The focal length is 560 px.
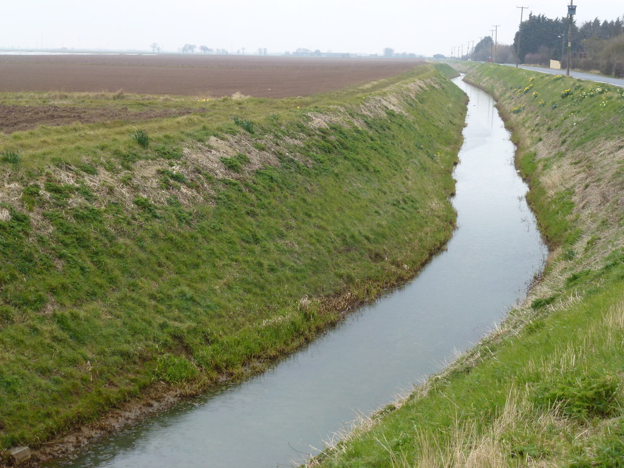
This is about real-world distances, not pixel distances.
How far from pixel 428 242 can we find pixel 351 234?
3.62m

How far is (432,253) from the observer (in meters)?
22.6

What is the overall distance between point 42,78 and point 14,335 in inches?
2385

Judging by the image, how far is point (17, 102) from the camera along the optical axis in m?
33.5

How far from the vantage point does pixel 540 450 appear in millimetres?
6641

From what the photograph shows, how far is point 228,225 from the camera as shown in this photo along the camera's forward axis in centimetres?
1880

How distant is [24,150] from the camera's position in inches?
719

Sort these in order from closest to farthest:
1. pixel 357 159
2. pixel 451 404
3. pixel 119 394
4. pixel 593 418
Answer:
pixel 593 418
pixel 451 404
pixel 119 394
pixel 357 159

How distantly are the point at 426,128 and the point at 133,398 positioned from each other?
3376 cm

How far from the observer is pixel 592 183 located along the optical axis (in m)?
23.5

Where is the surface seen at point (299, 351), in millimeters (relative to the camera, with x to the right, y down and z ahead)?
(-346, 3266, 15531)

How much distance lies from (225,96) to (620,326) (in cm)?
3521

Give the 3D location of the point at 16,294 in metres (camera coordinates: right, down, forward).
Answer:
(-6.70, 1.37, 12.70)

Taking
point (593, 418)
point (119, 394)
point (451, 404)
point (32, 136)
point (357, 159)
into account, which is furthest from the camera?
point (357, 159)

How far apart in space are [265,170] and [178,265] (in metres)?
7.75

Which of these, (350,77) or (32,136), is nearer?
(32,136)

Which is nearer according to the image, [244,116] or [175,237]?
[175,237]

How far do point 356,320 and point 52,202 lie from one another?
942 cm

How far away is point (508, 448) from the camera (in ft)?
22.1

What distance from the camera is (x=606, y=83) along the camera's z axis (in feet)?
138

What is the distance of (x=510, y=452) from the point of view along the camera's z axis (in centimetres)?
666

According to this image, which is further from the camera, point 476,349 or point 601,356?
point 476,349

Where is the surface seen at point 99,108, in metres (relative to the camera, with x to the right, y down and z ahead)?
(-11.96, -7.03, 31.50)
